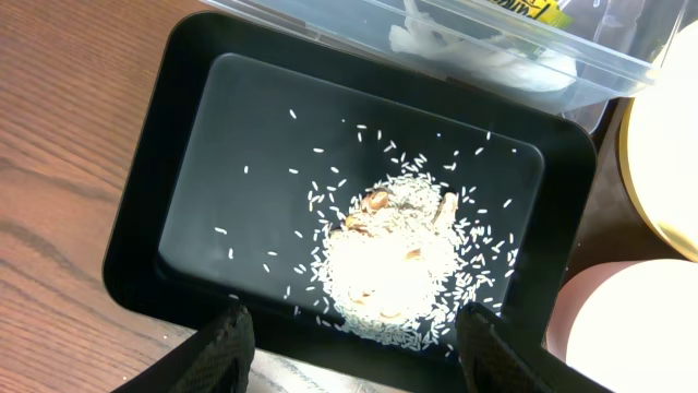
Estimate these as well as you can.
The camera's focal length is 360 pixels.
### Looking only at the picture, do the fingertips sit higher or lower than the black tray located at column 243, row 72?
lower

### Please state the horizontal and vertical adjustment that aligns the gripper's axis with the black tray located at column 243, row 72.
left by 7.5 cm, then up by 4.2 cm

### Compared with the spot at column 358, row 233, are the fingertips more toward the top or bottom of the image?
bottom

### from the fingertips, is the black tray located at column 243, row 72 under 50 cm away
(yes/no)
yes

